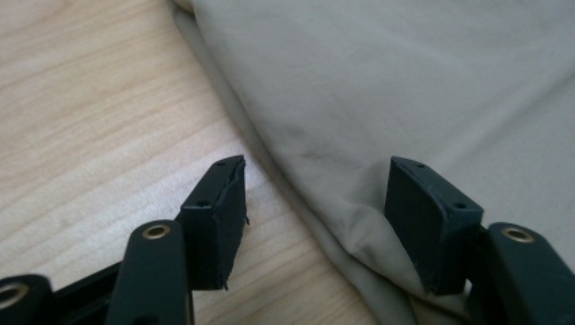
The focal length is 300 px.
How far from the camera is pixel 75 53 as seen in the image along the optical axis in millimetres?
135

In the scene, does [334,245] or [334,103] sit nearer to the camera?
[334,245]

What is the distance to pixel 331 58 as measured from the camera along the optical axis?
126 millimetres

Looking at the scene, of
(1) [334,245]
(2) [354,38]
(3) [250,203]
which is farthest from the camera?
(2) [354,38]

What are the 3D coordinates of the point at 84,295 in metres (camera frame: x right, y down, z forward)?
(-0.043, 0.028, 0.062)

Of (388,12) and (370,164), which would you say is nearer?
(370,164)

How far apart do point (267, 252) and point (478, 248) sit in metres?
0.064

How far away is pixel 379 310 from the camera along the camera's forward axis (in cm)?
8.2

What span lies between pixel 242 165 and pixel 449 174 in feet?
0.233

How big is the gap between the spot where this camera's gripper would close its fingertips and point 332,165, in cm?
1.7

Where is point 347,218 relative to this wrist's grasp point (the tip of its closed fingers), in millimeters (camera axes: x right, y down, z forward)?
(9, 10, -23)

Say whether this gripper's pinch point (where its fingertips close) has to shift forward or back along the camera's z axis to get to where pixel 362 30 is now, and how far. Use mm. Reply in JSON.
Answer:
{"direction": "forward", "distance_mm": 25}

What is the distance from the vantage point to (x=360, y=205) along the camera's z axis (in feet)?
0.308

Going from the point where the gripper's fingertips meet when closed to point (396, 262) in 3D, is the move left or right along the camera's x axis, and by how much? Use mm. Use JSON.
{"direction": "right", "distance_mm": 21}

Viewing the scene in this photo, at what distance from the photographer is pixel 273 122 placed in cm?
10.0

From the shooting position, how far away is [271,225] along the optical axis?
0.354 feet

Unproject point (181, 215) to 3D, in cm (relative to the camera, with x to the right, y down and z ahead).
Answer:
(-2.5, 1.3, 6.9)

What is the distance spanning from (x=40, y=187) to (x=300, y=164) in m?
0.097

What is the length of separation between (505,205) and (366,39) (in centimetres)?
8.8

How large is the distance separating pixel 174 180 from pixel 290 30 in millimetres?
82

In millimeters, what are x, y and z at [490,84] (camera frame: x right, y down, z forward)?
(90, -35, 129)

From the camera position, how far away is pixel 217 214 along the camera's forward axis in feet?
0.226

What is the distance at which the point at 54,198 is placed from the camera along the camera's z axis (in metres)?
0.107

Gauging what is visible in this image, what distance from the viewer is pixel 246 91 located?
0.115 meters

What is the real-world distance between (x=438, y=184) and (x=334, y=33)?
8.8cm

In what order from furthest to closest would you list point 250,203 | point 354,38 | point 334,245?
point 354,38 > point 250,203 > point 334,245

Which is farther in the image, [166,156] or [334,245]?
[166,156]
